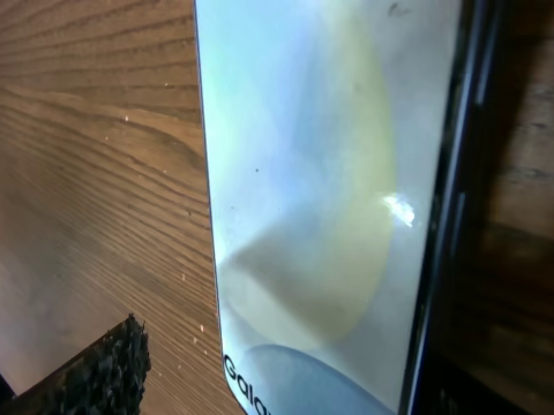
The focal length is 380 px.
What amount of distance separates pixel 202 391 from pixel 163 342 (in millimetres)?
30

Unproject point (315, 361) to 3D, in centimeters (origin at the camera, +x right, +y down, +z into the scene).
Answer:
(1.0, 3.9, 9.6)

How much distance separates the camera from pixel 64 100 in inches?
6.61

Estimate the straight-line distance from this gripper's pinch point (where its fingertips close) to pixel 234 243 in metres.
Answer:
0.029

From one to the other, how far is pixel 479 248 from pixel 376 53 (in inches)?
1.77

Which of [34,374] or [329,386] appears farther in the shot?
[34,374]

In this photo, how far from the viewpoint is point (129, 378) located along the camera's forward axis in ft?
0.260

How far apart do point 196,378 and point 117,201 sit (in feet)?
0.293

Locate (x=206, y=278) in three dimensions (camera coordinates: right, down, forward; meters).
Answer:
(-0.027, 0.027, 0.143)

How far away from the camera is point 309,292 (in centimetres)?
9.1

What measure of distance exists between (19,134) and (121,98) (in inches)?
4.63

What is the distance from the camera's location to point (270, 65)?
0.082m

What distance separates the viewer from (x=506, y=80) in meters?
0.066

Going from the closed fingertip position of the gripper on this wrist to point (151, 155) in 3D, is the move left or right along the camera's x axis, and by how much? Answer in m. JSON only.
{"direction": "left", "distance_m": 0.046}

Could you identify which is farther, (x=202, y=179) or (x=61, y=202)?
(x=61, y=202)

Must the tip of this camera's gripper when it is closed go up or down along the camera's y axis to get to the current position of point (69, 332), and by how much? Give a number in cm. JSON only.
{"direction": "down", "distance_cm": 5.8}

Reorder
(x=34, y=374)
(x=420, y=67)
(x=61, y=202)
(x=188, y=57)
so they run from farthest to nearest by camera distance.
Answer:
(x=34, y=374), (x=61, y=202), (x=188, y=57), (x=420, y=67)

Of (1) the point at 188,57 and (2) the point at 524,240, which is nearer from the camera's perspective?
(2) the point at 524,240

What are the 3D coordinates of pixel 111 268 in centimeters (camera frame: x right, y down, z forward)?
(-8.6, 3.1, 19.2)

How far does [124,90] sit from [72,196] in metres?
0.086

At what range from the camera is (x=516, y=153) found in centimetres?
6.9

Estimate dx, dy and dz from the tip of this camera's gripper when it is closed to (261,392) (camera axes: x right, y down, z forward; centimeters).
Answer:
(-0.3, 2.3, 2.1)

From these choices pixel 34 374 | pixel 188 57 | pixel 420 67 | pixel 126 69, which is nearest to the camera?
pixel 420 67

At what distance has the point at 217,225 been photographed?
111 mm

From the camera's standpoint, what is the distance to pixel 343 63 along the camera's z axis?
0.231ft

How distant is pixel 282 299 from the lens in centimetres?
9.9

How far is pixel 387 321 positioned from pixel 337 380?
0.081ft
